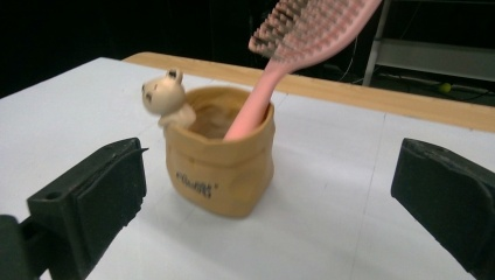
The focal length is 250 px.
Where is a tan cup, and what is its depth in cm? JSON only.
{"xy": [221, 170], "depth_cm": 15.8}
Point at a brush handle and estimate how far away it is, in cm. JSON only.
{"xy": [248, 119], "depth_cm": 16.4}
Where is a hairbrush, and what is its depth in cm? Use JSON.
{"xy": [309, 27], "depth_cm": 15.2}
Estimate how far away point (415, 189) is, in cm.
8.1
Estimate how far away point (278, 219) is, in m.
0.19
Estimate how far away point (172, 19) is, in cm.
132.2
